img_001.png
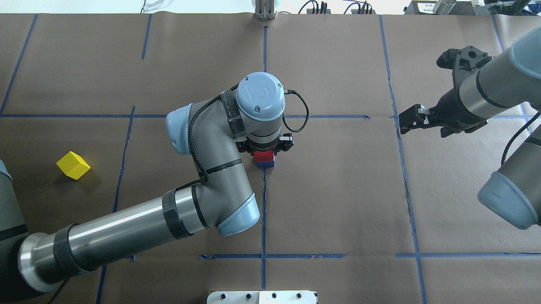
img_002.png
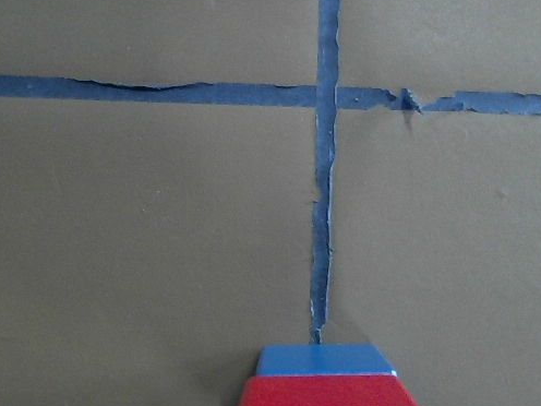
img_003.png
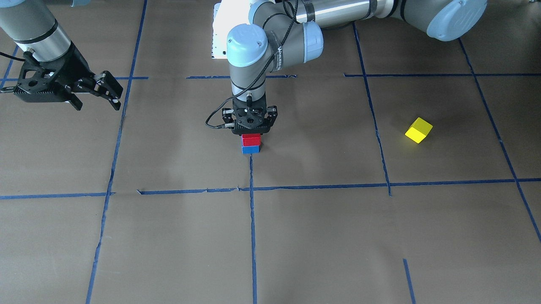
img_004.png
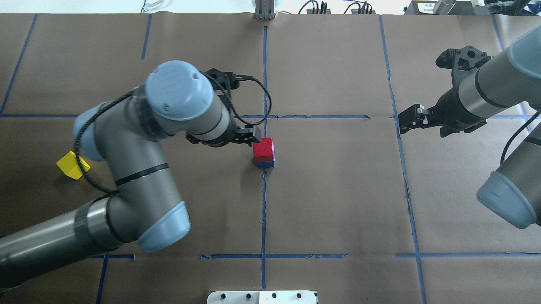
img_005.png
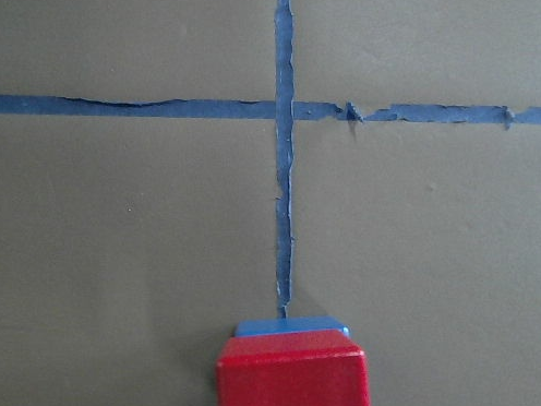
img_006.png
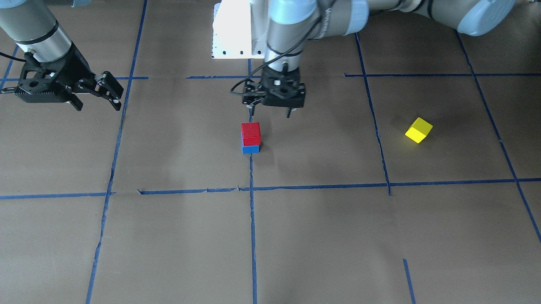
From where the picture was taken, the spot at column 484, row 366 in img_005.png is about 28.3 cm away.
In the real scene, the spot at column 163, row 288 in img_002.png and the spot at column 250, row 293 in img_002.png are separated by 3.9 cm, point to point.
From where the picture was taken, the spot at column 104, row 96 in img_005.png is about 28.9 cm away.
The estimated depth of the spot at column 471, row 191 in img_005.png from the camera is 29.5 cm.
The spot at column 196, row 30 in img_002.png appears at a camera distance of 23.6 cm.
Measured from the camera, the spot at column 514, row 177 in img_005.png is 29.8 cm away.
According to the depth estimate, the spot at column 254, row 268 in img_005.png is 28.1 cm from the camera.
